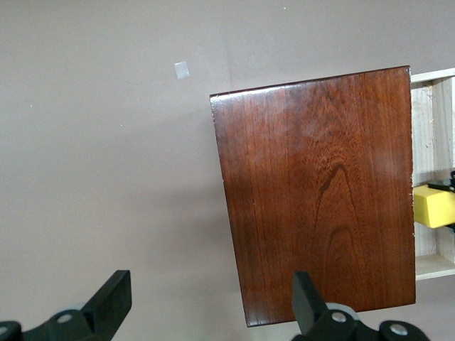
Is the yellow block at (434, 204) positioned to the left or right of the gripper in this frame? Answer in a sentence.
Relative to my fingers, the yellow block at (434, 204) is on my right.
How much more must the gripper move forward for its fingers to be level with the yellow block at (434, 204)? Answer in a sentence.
The along-axis distance from the fingertips to the yellow block at (434, 204) works out to 252 millimeters.
